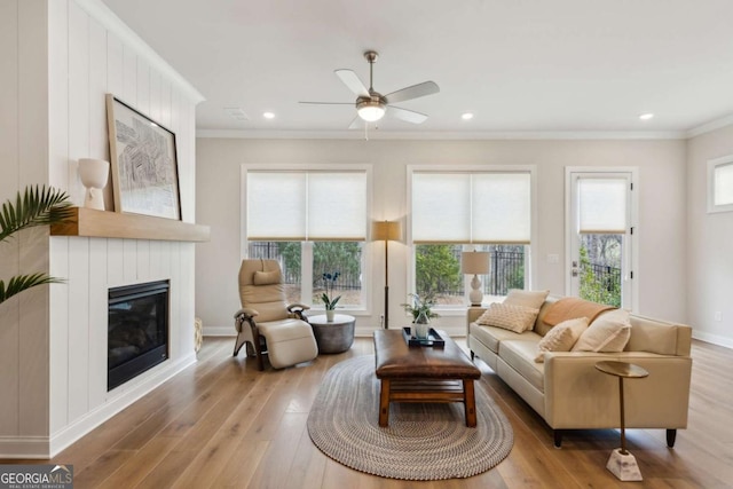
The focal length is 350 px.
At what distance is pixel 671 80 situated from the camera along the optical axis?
3539mm

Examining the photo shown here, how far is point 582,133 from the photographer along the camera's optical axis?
16.7ft

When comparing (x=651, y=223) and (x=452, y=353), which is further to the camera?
(x=651, y=223)

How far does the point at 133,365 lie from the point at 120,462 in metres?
1.01

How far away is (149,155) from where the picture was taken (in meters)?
3.15

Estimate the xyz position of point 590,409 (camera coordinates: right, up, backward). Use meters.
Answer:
(1.43, -1.05, -2.26)

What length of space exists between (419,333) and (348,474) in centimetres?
135

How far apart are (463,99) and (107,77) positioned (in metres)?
3.34

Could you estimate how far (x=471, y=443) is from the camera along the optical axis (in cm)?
231

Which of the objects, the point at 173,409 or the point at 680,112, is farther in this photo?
the point at 680,112

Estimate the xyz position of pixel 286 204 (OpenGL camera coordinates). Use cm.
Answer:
(-114, 58, -508)

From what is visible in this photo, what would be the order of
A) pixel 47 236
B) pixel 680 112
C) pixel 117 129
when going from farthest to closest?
1. pixel 680 112
2. pixel 117 129
3. pixel 47 236

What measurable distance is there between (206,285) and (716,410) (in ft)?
18.4

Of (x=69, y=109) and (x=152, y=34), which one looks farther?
(x=152, y=34)

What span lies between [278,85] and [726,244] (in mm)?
5860

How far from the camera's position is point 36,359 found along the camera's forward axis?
2.16 m

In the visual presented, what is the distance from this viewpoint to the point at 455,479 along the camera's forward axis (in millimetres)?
1968

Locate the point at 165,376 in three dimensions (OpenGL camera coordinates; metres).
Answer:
(-1.94, -1.27, -3.41)

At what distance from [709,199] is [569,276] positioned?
2.03 meters

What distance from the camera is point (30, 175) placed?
2.18 m

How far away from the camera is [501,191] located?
511cm

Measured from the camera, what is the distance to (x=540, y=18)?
2.59 m

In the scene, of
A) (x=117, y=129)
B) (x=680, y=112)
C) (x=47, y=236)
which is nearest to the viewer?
(x=47, y=236)
